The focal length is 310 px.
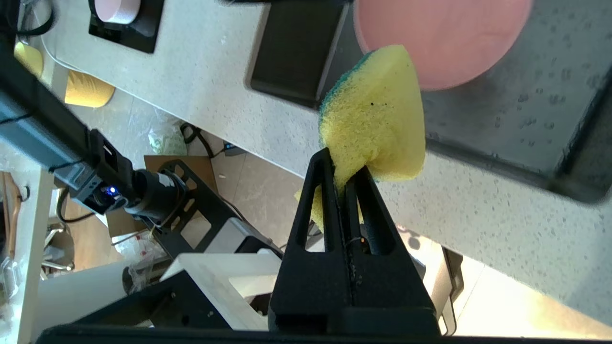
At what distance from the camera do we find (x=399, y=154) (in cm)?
13.8

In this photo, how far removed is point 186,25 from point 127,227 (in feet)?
5.24

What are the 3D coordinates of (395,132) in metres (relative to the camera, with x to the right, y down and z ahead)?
(0.038, -0.018, 0.133)

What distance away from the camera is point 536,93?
47.9 centimetres

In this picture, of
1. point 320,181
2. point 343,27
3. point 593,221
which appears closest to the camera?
point 320,181

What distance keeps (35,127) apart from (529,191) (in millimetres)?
574

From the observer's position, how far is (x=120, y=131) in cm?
222.6

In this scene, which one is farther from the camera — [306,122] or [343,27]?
[343,27]

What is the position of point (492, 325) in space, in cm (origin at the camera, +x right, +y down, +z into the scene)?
(65.8, 54.1, 108.8)

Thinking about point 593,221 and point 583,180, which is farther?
point 583,180

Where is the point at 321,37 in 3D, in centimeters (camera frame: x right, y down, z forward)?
(3.0, -28.9, 65.5)

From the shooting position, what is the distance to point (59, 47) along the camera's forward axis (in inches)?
36.67

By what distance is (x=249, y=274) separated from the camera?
0.40 metres

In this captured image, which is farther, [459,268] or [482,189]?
[459,268]

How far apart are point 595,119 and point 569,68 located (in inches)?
3.41

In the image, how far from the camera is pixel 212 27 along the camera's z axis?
22.97 inches

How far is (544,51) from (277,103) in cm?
42.5

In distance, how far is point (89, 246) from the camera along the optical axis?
266.0 centimetres

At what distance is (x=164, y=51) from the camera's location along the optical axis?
25.88 inches

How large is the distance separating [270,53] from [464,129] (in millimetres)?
373

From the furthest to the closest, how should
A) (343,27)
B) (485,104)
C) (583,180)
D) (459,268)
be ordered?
(459,268) → (343,27) → (485,104) → (583,180)

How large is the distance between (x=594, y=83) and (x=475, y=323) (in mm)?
968

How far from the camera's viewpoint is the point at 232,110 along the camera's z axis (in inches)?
21.57
